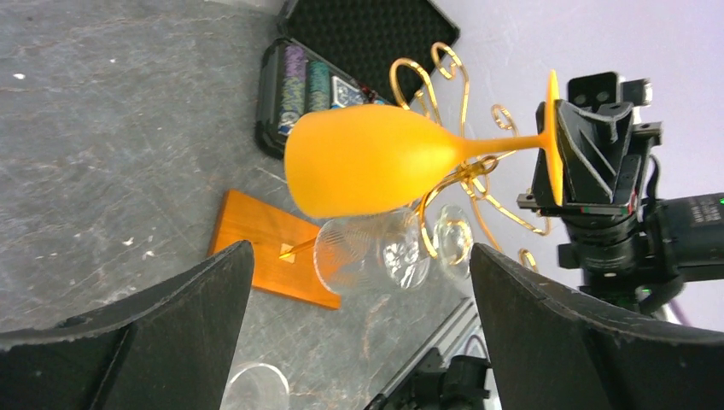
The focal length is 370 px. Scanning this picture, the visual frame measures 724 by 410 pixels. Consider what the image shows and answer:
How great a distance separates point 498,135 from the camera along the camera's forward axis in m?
0.774

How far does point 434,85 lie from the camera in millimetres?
832

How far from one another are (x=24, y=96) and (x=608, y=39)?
82.5 centimetres

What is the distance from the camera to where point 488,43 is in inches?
29.38

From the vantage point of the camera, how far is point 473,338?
0.851m

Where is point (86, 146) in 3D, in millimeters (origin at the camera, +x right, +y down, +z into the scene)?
(-313, -66, 407)

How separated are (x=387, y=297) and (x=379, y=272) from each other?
0.427 meters

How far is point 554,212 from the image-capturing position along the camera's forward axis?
10.90 inches

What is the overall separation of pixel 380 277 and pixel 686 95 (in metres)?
0.626

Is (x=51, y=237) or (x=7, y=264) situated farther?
(x=51, y=237)

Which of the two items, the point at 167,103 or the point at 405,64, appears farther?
the point at 405,64

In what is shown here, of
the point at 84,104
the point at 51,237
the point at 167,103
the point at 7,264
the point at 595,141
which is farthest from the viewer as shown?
the point at 167,103

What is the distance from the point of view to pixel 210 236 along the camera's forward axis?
477 mm

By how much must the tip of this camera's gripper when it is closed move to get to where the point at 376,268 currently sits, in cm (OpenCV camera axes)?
(0.8, 2.8, 12.6)

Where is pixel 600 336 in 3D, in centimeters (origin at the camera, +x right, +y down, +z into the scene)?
(4.3, 2.4, 6.7)

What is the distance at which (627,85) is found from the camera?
32.0cm

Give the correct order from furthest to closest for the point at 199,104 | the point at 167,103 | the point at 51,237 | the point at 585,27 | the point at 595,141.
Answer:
the point at 585,27
the point at 199,104
the point at 167,103
the point at 51,237
the point at 595,141

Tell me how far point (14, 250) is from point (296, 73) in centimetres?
42.2

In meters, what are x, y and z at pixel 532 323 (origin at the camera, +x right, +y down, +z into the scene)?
(0.042, 0.030, 0.095)

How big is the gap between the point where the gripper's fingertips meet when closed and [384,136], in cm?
10.9

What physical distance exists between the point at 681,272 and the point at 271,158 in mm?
522

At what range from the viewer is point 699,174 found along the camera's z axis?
59.2 centimetres

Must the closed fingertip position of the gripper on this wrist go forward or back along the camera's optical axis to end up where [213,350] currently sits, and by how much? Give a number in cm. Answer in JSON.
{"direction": "back", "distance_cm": 4.0}

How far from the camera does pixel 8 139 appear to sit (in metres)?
0.360

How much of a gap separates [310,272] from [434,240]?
33.2 cm

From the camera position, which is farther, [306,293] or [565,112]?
[306,293]

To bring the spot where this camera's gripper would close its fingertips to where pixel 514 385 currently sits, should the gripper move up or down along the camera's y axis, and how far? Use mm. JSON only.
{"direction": "down", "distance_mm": 33}
